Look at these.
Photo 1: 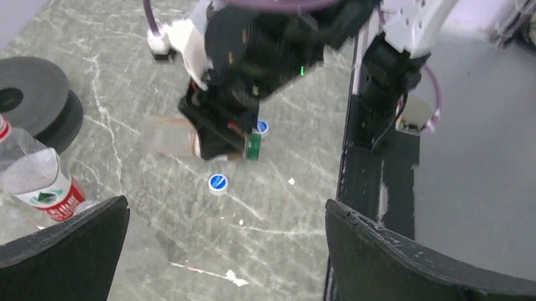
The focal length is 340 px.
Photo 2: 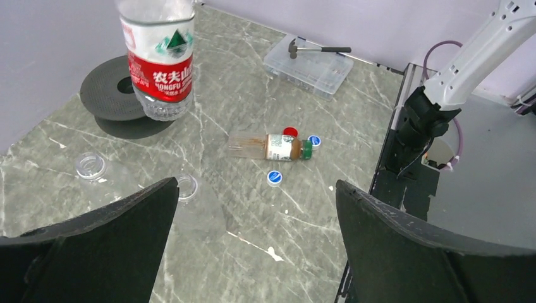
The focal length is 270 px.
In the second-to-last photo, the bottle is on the left.
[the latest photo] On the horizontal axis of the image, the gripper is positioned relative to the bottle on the right.
